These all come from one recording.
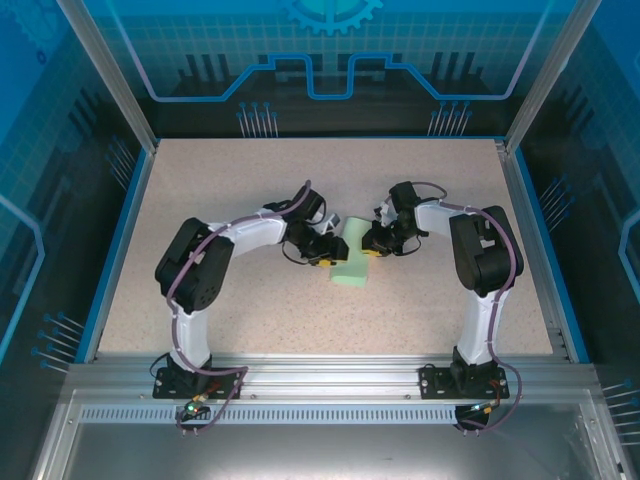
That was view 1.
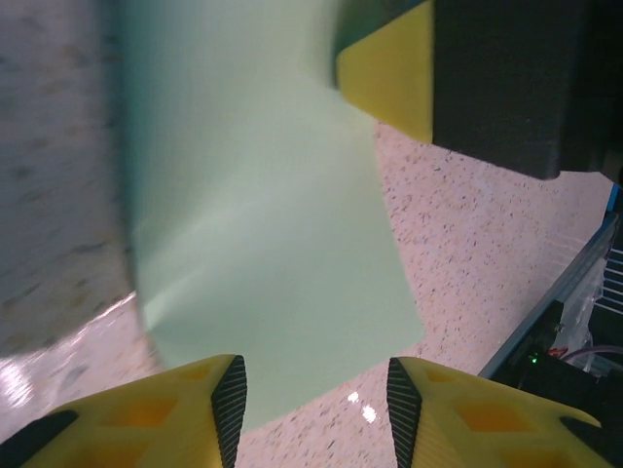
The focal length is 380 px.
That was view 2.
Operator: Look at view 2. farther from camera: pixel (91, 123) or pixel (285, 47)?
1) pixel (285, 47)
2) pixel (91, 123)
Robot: 1)
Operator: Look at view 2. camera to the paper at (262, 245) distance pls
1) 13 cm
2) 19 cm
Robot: 1)
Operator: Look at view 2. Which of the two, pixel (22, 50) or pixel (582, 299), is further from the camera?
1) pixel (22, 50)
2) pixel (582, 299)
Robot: 2)
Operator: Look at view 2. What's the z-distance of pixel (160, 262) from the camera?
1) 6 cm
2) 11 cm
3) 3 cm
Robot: 2)
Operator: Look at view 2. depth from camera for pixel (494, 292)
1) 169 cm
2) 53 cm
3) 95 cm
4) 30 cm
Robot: 4)
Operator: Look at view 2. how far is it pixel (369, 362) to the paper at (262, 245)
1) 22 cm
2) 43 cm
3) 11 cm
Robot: 3)
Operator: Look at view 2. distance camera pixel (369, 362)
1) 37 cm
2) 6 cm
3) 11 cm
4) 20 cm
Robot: 4)
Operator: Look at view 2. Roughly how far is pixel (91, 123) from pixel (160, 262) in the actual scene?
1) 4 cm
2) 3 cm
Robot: 1)
